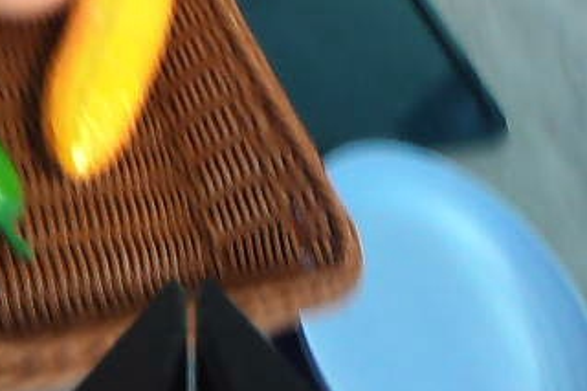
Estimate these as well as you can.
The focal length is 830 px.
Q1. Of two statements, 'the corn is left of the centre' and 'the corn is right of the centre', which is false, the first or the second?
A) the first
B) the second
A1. B)

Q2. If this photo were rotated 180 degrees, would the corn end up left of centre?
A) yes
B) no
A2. B)

